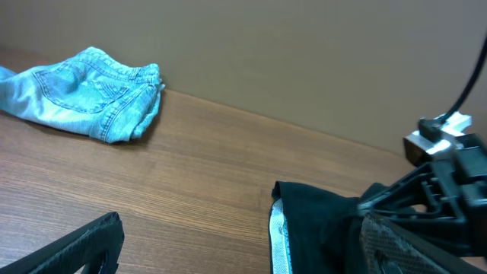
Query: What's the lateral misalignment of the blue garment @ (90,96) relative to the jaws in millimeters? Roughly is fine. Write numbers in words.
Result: left two hundred sixty-four millimetres
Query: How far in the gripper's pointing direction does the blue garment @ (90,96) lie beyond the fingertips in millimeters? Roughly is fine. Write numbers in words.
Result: three hundred thirty-six millimetres
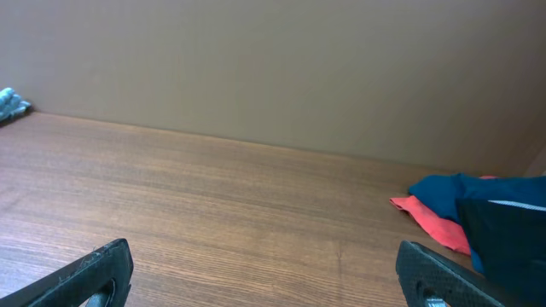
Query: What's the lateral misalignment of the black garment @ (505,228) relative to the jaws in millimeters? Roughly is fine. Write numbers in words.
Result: right three hundred seven millimetres
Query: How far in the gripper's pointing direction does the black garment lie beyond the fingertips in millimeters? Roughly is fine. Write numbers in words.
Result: two hundred sixteen millimetres
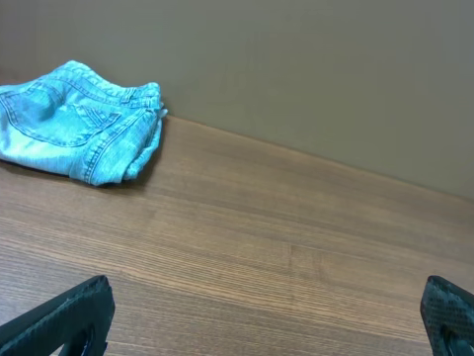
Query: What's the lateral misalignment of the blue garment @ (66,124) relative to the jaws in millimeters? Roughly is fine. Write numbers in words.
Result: left two hundred sixty-nine millimetres
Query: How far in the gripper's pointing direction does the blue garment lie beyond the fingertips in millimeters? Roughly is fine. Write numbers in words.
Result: three hundred thirty-seven millimetres
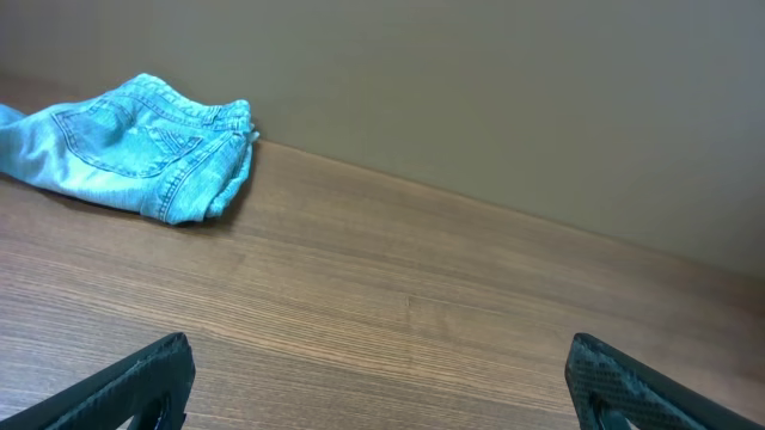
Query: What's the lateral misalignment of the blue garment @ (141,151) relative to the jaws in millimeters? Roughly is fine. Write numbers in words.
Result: left two hundred sixty-four millimetres
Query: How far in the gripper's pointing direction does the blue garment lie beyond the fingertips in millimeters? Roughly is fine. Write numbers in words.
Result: three hundred thirty-six millimetres
